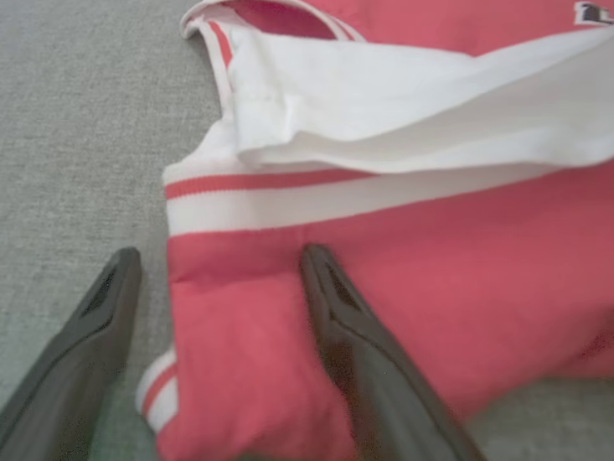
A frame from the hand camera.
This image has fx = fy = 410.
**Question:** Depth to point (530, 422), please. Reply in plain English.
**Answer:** About 86 mm.

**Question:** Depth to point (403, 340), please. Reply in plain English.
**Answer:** About 91 mm.

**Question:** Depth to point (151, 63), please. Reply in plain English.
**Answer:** About 149 mm.

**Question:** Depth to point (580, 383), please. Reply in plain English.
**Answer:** About 92 mm.

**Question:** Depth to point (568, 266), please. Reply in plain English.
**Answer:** About 99 mm.

